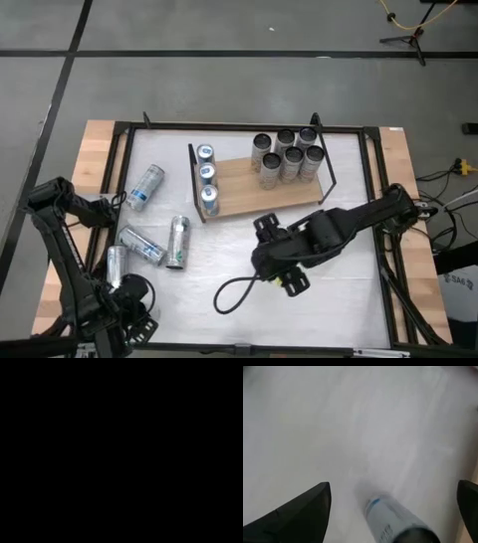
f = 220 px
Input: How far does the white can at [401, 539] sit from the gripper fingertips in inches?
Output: 4.3 inches
